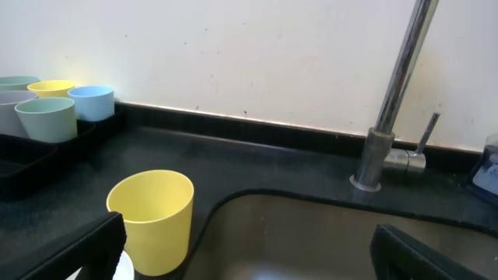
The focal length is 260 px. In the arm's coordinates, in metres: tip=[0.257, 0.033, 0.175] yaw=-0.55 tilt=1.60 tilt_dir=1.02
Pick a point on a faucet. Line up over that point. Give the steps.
Faucet: pixel (397, 102)
Where the gripper would land: below the image
Offset right in the image ≈ 0.208 m
Offset up in the image ≈ 0.280 m
Image right, in the arm's axes = (cos(yaw), sin(yaw)) = (cos(-0.55), sin(-0.55)) = (0.853, -0.523)
Image up, in the arm's axes = (-sin(yaw), cos(yaw)) = (0.523, 0.853)
Move = offset right · image right + offset up · image up = 0.208 · (0.853, -0.523) + 0.280 · (0.523, 0.853) = (0.324, 0.130) m
Target = tip + move = (0.257, 0.033) + (0.324, 0.130) = (0.581, 0.163) m
Length of the move = √(0.324² + 0.130²) = 0.349 m
Already lined up (within 0.02 m)? 0.349 ≥ 0.02, so no
